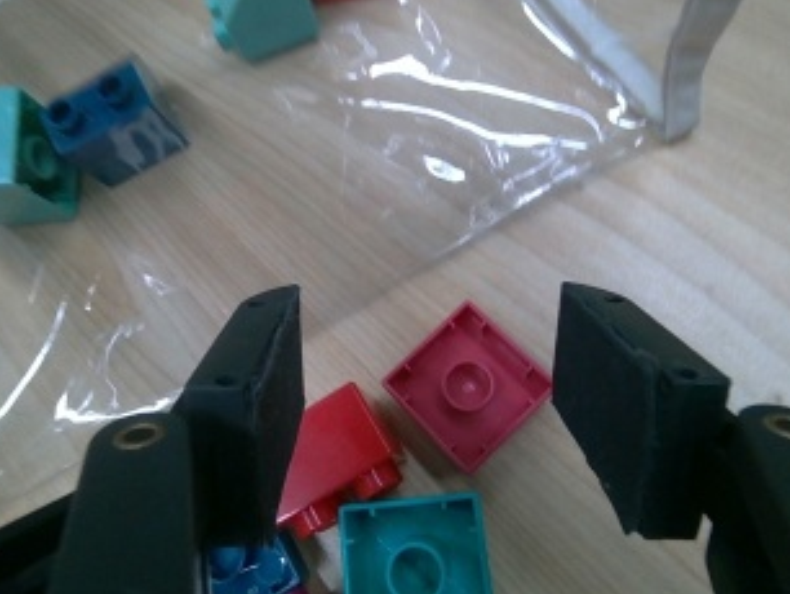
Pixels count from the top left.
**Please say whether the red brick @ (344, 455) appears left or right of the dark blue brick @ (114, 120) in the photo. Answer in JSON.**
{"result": "right"}

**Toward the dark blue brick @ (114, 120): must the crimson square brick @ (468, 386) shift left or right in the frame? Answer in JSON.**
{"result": "left"}

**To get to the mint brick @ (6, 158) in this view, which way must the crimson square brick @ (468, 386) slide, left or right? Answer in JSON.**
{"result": "left"}

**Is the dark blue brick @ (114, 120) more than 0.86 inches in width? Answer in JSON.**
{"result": true}

